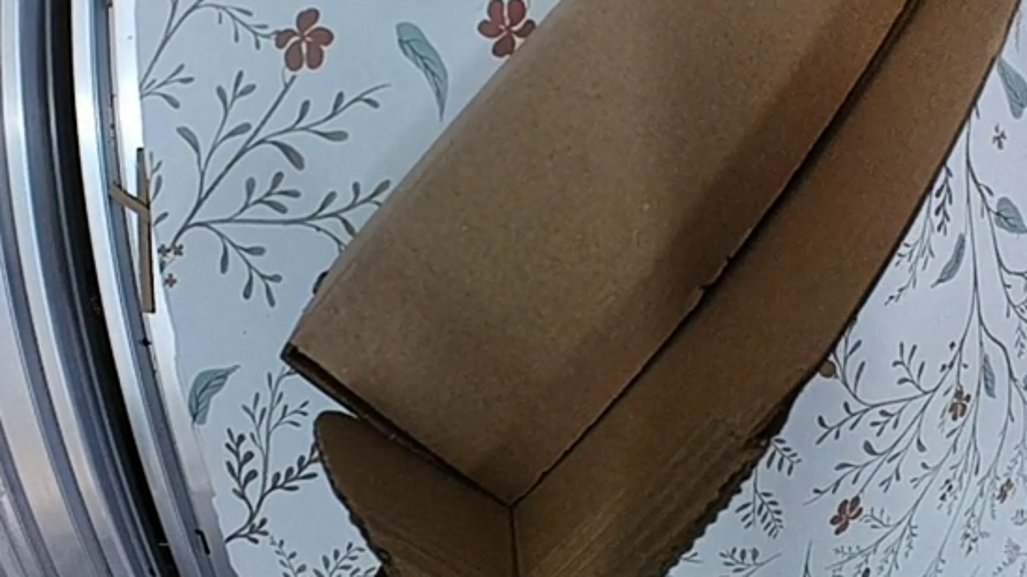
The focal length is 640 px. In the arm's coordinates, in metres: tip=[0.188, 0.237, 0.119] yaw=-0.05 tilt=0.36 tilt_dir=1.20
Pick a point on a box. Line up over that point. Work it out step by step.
Box: at (572, 330)
Where the gripper would land: (505, 536)
Offset right in the image ≈ 0.013 m
Offset up in the image ≈ 0.031 m
Image right, in the arm's axes = (cos(yaw), sin(yaw)) = (cos(-0.05), sin(-0.05)) = (0.999, -0.050)
Image up, in the arm's axes = (-sin(yaw), cos(yaw)) = (0.050, 0.999)
Move = offset right · image right + offset up · image up = 0.013 · (0.999, -0.050) + 0.031 · (0.050, 0.999) = (0.015, 0.030) m
New position = tip + move = (0.188, 0.237) + (0.015, 0.030) = (0.203, 0.267) m
Length of the move = √(0.015² + 0.030²) = 0.034 m
Lined up already (within 0.02 m)? 0.034 ≥ 0.02, so no
